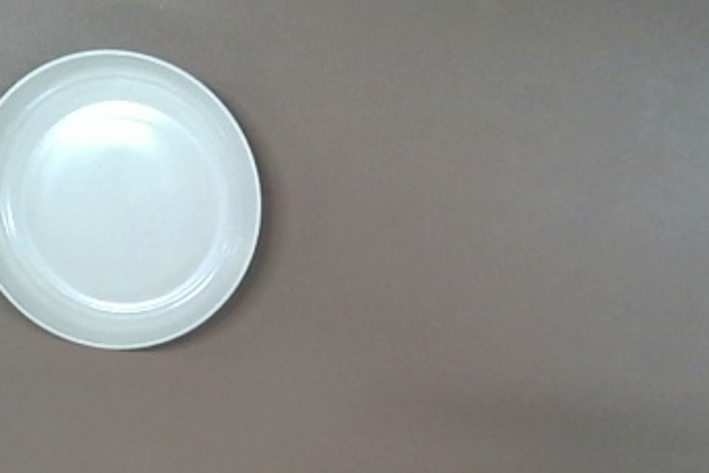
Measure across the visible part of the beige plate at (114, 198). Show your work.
Actual size ≈ 20.0 cm
Edges: (114, 50), (114, 348)
Size in pixels = 348 - 50 = 298 px
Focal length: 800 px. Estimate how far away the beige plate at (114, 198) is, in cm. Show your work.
Distance = focal length * actual size / size in pixels = 800 * 20.0 / 298 = 53.7 cm
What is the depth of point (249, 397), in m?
0.588
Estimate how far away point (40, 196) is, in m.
0.553
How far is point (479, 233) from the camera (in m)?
0.563
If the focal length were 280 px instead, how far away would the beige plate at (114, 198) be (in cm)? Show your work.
Distance = focal length * actual size / size in pixels = 280 * 20.0 / 298 = 18.8 cm
